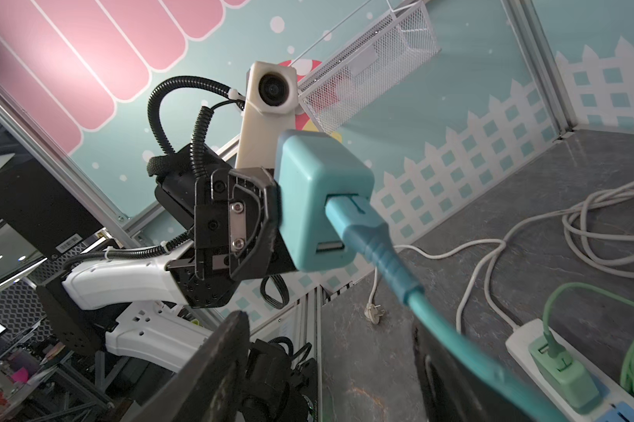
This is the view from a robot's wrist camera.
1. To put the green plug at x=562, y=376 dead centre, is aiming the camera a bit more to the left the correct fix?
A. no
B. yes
A
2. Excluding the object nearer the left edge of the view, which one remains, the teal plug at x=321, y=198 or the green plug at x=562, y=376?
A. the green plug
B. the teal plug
A
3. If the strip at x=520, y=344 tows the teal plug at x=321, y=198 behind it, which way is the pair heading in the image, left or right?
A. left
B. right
B
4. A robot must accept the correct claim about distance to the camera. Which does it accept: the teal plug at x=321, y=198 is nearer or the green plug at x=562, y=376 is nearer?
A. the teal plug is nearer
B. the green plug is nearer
A
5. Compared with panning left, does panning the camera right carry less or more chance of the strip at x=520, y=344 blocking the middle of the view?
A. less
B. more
B
